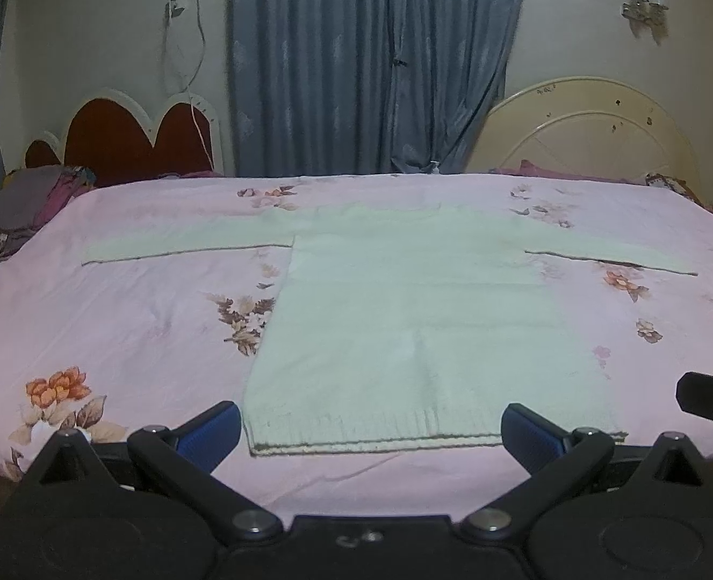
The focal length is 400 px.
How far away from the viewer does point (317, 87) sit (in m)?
1.801

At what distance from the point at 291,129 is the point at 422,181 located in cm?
121.7

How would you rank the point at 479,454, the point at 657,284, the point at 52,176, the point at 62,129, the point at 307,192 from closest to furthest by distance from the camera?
the point at 479,454, the point at 657,284, the point at 307,192, the point at 52,176, the point at 62,129

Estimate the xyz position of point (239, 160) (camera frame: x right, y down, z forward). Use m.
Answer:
(-0.617, -0.681, 1.967)

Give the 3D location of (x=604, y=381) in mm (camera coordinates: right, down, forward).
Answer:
(267, 96, 363)

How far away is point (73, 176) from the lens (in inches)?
66.37

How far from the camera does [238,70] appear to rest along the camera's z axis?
1.725 metres

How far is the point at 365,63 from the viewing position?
1.717 m

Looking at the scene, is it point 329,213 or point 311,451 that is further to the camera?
point 329,213

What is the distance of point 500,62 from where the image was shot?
5.648 feet

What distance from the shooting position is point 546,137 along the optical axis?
1.916 metres

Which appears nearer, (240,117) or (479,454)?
(479,454)

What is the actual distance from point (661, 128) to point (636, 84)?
0.339 metres

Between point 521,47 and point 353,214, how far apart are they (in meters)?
1.712

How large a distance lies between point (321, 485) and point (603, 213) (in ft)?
2.825

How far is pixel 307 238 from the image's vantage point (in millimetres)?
657

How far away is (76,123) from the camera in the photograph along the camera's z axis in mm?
1775

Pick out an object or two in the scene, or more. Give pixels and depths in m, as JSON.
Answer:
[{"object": "red scalloped headboard", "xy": [135, 142], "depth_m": 1.871}, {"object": "pink flowered bedsheet", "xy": [113, 334], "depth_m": 0.449}, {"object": "pale green sweater", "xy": [414, 322], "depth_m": 0.458}]
